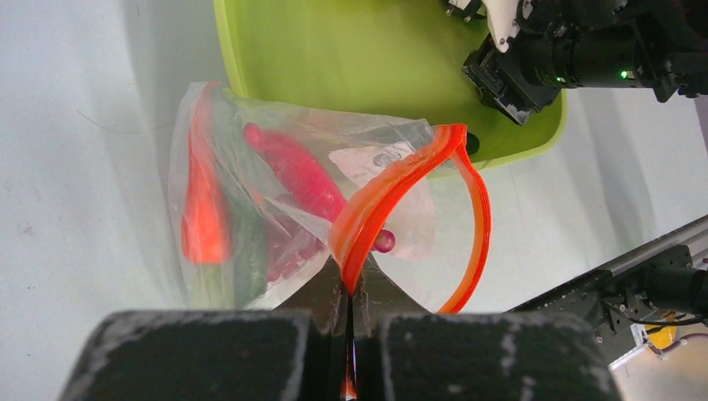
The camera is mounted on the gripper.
[request] How much greater is the camera distance to the spot at 254,44 than to the spot at 137,299?
[reply] I'd say 2.0 in.
[request] Can you tell how far the spot at 561,278 is from the camera?
[reply] The camera is 19.1 in from the spot at 561,278.
[request] Is the spot at 503,104 more distant from the camera than 30 in?
[reply] Nope.
[request] nearer the camera? the spot at 534,241 or the spot at 686,69
[reply] Going with the spot at 686,69.
